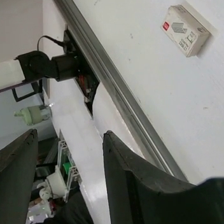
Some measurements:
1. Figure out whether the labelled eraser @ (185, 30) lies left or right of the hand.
right
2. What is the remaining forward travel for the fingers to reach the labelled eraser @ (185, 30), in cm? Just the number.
15.1
